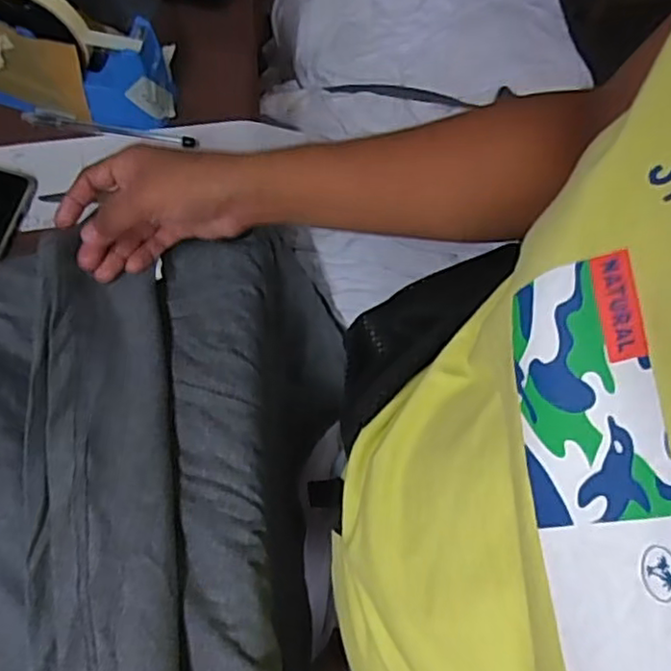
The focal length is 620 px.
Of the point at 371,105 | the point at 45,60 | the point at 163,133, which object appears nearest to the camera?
the point at 45,60

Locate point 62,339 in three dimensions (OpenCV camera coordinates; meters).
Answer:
(-0.183, 0.003, 0.402)

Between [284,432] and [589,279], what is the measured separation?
59.0cm

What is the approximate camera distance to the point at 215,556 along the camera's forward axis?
399 mm

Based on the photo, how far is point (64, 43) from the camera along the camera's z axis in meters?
0.464

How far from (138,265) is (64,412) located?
0.118 meters

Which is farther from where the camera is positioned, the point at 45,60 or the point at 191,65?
the point at 191,65

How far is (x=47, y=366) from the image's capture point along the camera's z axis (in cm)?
39.7

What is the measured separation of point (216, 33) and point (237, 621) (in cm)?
48.9

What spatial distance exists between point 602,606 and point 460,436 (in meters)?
0.115

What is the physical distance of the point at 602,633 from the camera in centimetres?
16.6

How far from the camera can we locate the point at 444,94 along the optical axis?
0.751 m

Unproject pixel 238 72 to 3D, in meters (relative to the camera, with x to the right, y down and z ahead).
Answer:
(-0.088, -0.233, 0.568)

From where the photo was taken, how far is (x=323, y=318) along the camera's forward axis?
643 millimetres

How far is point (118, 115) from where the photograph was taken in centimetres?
51.7

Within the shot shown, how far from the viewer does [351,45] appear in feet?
2.412

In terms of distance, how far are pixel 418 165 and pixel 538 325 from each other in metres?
0.210

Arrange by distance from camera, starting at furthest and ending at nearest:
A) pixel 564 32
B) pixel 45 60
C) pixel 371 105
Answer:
pixel 564 32 → pixel 371 105 → pixel 45 60

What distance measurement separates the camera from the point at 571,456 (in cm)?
18.6

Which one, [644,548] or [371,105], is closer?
[644,548]

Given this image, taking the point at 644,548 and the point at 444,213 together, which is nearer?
the point at 644,548

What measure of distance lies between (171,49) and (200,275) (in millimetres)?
191

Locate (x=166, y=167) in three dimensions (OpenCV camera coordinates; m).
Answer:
(-0.106, -0.104, 0.389)
